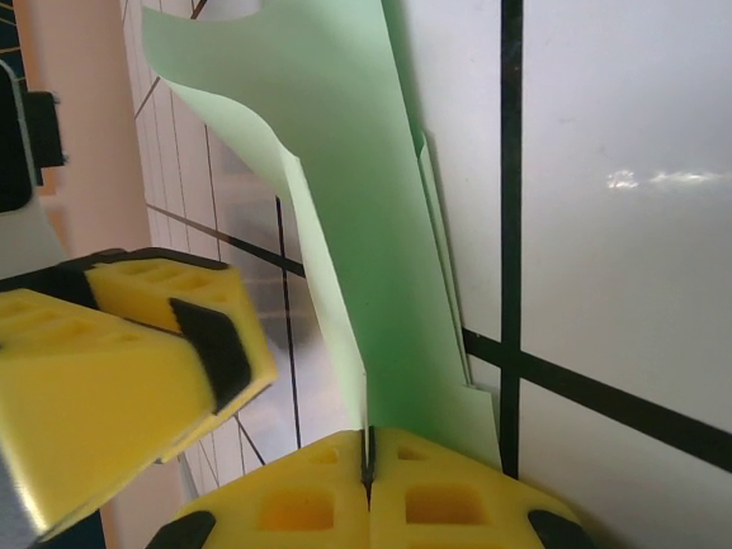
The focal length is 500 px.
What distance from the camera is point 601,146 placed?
5.5 centimetres

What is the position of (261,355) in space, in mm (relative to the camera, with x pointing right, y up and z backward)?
(-23, -18, -110)

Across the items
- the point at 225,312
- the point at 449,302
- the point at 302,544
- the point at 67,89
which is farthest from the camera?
the point at 67,89

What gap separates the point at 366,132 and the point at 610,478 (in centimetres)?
6.6

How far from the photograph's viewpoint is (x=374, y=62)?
88 millimetres

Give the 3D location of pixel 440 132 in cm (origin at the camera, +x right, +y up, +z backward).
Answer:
(1.2, 2.2, -7.9)

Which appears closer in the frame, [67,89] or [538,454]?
[538,454]

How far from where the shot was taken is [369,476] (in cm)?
7.2

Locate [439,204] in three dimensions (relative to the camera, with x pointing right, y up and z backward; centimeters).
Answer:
(1.2, 1.1, -8.2)

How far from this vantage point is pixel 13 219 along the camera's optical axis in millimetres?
144

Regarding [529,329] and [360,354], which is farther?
[360,354]

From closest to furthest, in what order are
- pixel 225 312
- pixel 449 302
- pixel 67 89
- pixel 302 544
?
pixel 302 544 → pixel 449 302 → pixel 225 312 → pixel 67 89

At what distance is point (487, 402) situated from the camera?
0.078 m

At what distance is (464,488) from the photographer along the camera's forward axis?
70mm

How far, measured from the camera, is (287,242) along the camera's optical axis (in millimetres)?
153

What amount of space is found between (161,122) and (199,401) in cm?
34.1

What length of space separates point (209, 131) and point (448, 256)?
0.589ft

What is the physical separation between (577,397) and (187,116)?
0.268 metres

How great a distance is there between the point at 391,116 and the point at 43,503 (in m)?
0.092

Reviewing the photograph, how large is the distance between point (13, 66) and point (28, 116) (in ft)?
1.797

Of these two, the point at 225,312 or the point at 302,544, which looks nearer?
the point at 302,544

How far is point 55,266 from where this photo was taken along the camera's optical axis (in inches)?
5.62

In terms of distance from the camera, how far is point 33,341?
0.093 metres
